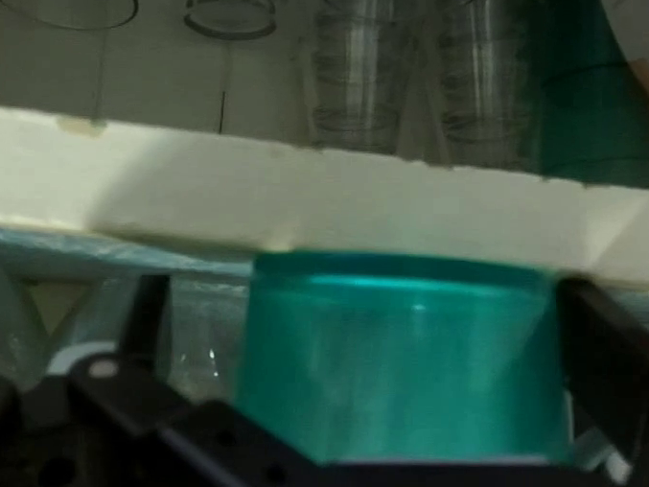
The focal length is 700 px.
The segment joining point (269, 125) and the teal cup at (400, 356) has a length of 338 millimeters.
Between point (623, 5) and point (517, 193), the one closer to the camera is point (517, 193).
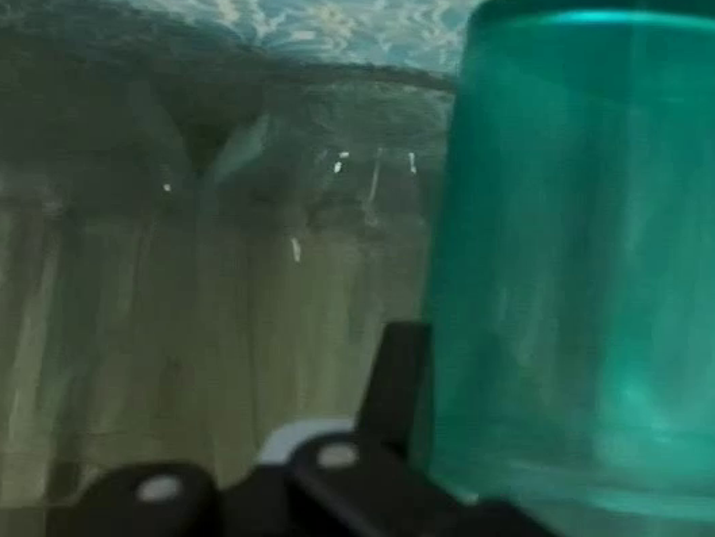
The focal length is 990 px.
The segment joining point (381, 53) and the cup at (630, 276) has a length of 95 millimeters.
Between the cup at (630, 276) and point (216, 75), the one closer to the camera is the cup at (630, 276).
